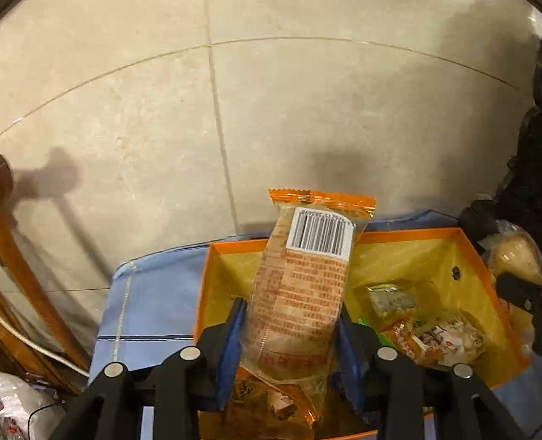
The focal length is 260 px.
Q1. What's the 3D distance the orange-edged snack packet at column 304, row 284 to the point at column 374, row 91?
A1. 29.0 cm

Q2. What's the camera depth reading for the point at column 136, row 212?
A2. 36.7 cm

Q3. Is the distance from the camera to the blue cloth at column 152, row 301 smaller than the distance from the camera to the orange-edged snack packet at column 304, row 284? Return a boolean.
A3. false

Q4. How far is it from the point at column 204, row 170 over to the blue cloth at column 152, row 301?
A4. 23.3 cm

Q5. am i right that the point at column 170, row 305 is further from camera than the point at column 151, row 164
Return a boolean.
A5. true

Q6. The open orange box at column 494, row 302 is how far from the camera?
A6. 23.4 cm

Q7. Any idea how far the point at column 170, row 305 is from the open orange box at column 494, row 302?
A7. 48.2 cm

